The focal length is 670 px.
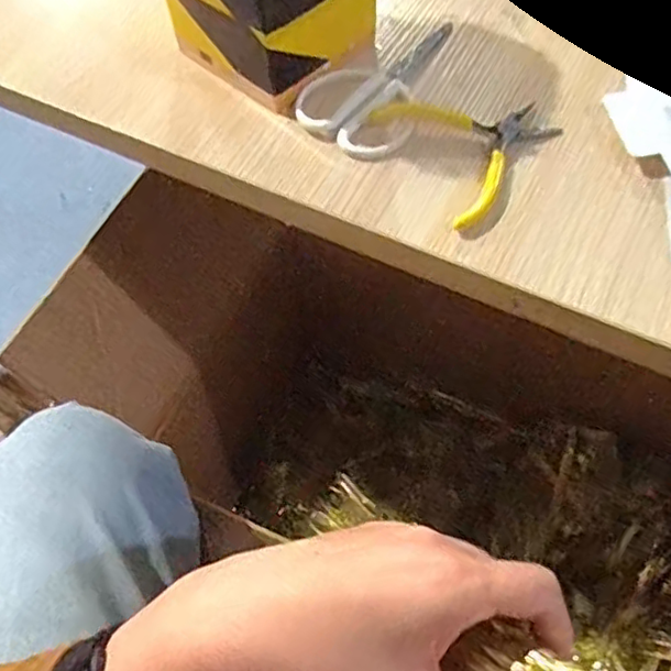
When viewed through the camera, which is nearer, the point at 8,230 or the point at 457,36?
the point at 457,36

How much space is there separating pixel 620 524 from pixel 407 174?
594 mm

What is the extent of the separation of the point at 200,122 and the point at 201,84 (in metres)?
0.033

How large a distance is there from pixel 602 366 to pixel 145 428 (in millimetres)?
572

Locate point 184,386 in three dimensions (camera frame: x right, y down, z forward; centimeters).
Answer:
(-15.1, 5.1, 67.1)

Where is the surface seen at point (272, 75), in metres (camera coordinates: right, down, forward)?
(-0.041, -0.167, 0.430)

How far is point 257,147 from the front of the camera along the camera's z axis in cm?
43.3

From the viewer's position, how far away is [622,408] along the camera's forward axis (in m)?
0.849

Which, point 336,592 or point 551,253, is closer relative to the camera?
point 336,592

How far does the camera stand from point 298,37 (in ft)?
1.383

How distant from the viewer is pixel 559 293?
369mm

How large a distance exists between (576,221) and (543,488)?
0.541 metres

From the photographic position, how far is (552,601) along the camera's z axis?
272 mm

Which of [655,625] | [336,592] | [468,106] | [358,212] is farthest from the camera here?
[655,625]

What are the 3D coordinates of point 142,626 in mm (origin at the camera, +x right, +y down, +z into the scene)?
(-78, 118, 272)

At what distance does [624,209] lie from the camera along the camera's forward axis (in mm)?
396

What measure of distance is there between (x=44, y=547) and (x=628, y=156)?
0.455 meters

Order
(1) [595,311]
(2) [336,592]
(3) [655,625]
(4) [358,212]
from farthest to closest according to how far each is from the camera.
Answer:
1. (3) [655,625]
2. (4) [358,212]
3. (1) [595,311]
4. (2) [336,592]

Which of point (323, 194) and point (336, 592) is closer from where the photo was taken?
point (336, 592)

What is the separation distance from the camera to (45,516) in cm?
45.8

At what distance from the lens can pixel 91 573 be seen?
0.457 m

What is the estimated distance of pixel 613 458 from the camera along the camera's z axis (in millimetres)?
842

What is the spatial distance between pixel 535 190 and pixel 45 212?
4.379 feet
